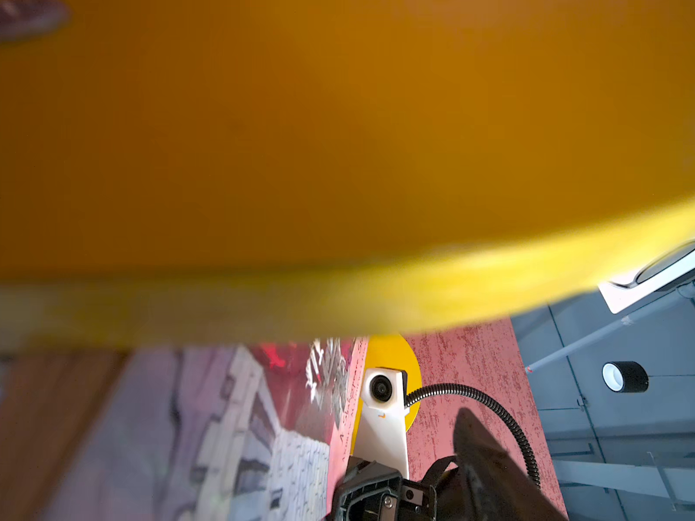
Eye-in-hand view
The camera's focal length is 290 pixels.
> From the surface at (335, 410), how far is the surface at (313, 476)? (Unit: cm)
3.0cm
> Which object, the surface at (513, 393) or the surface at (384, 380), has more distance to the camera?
the surface at (513, 393)
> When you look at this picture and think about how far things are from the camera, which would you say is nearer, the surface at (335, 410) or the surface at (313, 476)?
the surface at (313, 476)
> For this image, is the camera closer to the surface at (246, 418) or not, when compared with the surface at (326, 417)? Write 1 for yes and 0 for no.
1
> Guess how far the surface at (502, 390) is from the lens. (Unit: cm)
83.2cm
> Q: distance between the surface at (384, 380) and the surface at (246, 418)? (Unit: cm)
22.3cm
